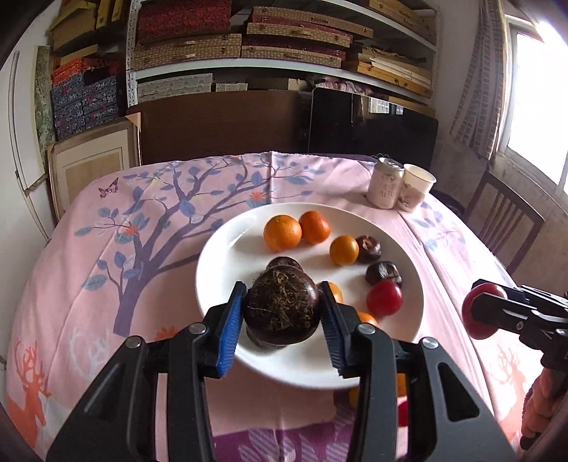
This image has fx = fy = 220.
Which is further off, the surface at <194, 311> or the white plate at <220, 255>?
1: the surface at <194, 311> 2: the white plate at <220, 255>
2
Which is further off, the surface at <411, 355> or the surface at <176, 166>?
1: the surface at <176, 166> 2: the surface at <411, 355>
1
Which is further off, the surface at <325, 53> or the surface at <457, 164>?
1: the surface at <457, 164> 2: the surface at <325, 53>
1
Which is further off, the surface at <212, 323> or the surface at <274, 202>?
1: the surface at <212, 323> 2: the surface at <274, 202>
2
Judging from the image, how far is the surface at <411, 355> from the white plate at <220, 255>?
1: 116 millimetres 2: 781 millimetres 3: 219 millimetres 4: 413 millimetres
3
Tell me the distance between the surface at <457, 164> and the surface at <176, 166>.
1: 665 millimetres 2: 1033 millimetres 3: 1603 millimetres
3
